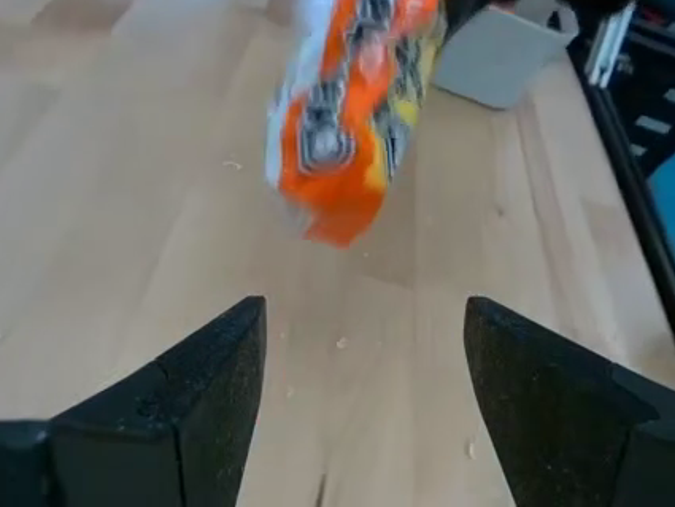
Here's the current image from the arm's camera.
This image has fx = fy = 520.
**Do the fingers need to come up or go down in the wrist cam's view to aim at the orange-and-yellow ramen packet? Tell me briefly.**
Should be up.

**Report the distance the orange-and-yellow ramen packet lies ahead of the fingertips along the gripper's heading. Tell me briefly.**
Close to 0.068 m.

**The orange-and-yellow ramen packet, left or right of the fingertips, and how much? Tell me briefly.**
Approximately 0.001 m to the left.

